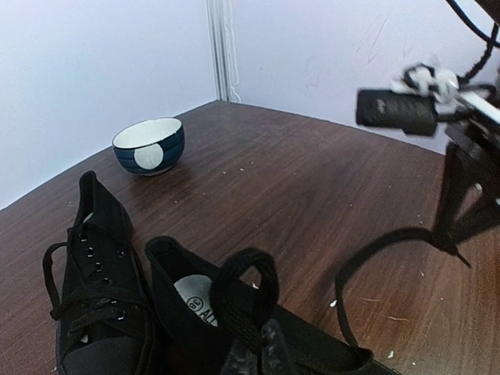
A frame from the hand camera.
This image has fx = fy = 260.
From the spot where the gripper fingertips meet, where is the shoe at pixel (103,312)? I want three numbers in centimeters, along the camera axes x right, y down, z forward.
(-10.4, 2.6, 5.1)
